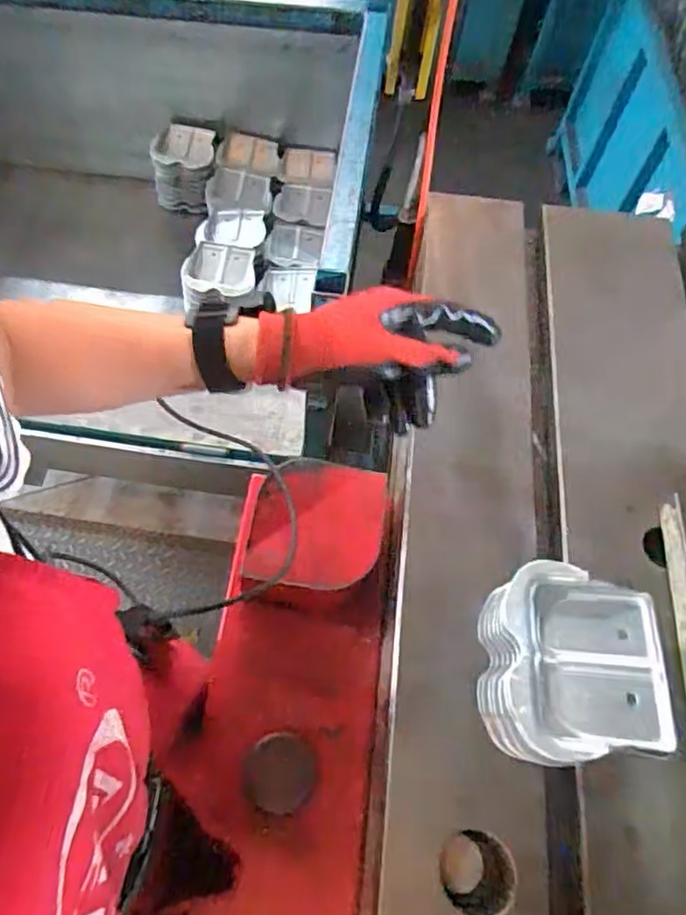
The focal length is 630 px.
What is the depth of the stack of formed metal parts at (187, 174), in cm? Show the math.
Opposite edges: (183, 123), (183, 213)
True size ~ 18.2 cm
Apparent size = 213 - 123 = 90 px
Distance = focal length * true size / apparent size = 630 * 18.2 / 90 = 127.4 cm
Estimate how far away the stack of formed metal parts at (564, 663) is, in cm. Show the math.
Opposite edges: (563, 562), (563, 768)
True size ~ 15.0 cm
Apparent size = 768 - 562 = 206 px
Distance = focal length * true size / apparent size = 630 * 15.0 / 206 = 45.9 cm
